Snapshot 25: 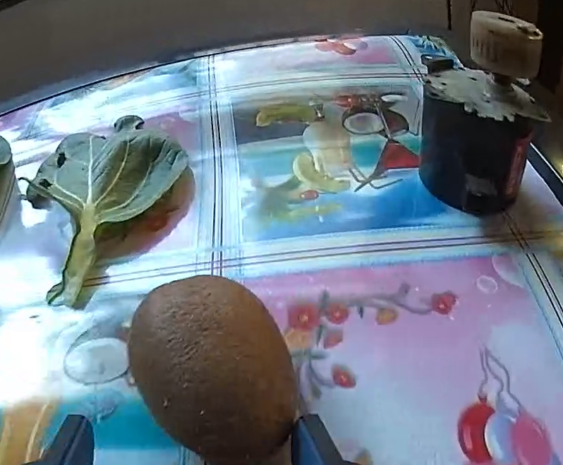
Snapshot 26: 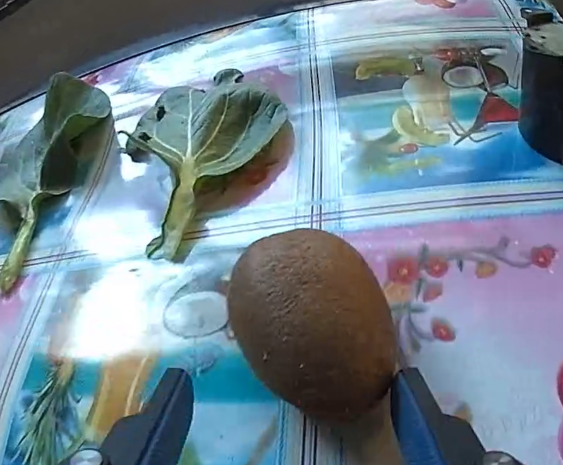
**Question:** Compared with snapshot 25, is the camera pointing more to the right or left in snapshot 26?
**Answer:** left

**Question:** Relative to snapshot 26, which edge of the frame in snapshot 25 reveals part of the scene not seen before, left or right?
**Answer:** right

